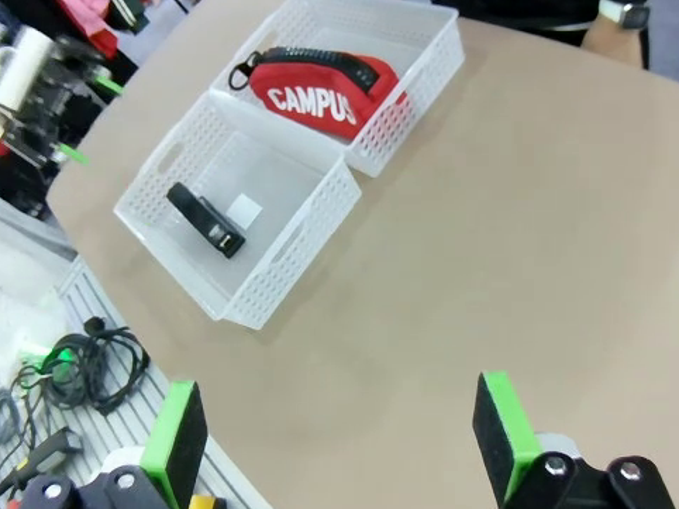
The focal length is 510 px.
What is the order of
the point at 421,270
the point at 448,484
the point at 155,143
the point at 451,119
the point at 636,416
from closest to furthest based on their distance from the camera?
1. the point at 636,416
2. the point at 448,484
3. the point at 421,270
4. the point at 451,119
5. the point at 155,143

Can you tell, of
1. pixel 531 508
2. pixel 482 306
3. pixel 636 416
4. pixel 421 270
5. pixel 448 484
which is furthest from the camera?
pixel 421 270

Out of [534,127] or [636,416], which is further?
[534,127]

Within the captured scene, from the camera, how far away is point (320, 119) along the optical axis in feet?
2.03

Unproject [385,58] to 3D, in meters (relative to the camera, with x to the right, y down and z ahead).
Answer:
(0.062, -0.260, 0.648)

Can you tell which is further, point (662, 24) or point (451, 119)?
point (662, 24)

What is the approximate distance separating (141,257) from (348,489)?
1.474ft

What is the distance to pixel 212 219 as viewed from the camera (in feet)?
1.96

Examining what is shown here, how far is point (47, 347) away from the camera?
2.888 feet

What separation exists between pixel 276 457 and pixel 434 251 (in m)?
0.26

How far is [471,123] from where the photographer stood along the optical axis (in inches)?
21.38

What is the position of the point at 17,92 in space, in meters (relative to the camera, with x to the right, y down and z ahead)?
(-0.301, -0.151, 0.397)

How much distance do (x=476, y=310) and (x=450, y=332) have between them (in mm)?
31

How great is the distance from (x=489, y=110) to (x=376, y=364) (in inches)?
11.82

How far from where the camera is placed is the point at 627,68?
47.8 cm

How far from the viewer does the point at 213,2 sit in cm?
96.7

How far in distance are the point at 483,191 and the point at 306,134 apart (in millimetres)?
197

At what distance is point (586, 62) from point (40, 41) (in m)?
0.57

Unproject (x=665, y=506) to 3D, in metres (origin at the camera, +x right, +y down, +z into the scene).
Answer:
(0.071, 0.055, 0.086)

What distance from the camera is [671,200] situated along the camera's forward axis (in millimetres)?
405

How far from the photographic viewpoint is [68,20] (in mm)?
1601

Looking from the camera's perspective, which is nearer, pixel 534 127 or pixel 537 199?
pixel 537 199

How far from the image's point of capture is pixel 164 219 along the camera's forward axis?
27.72 inches
